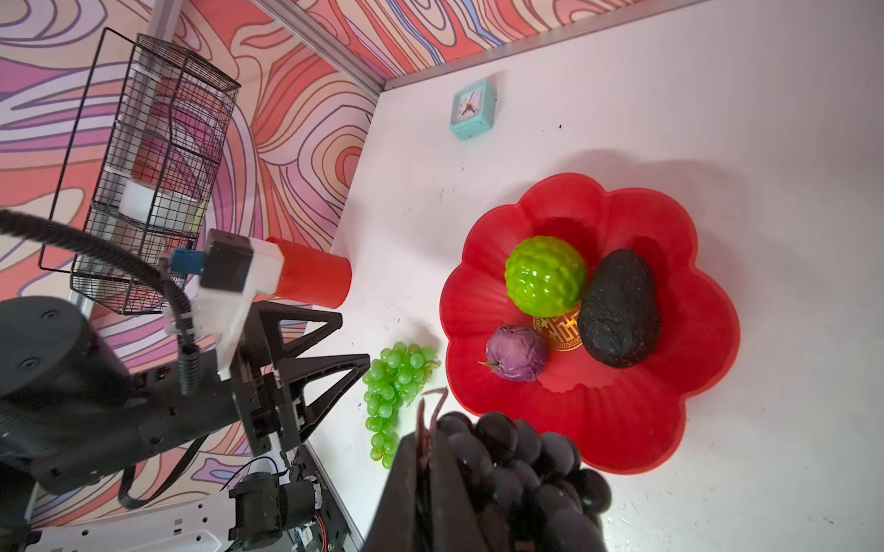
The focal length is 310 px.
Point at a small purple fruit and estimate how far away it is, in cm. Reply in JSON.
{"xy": [517, 351], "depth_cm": 30.7}
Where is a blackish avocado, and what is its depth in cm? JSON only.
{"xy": [618, 320], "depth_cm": 24.9}
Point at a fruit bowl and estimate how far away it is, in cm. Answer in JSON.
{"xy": [618, 411], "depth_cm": 26.3}
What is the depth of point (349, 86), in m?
0.72
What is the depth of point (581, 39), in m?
0.39
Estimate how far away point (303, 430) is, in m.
0.24
